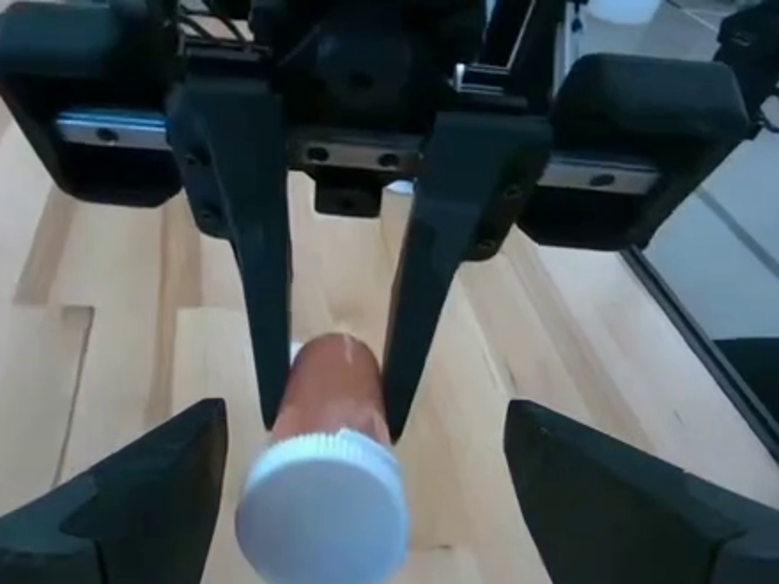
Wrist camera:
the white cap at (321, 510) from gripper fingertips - 3.0 centimetres.
